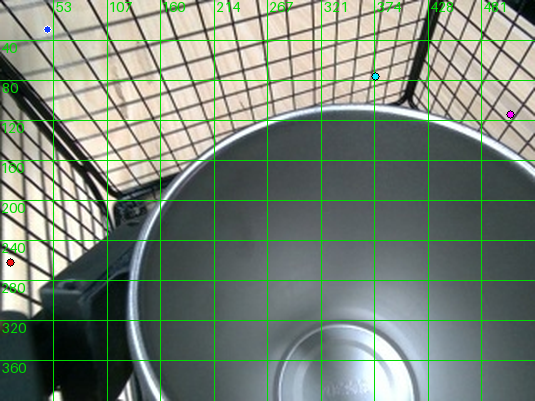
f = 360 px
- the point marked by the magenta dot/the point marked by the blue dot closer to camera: the point marked by the magenta dot
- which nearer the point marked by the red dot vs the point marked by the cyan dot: the point marked by the red dot
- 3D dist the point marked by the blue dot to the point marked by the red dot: 23 centimeters
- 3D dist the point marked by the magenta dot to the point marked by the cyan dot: 10 centimeters
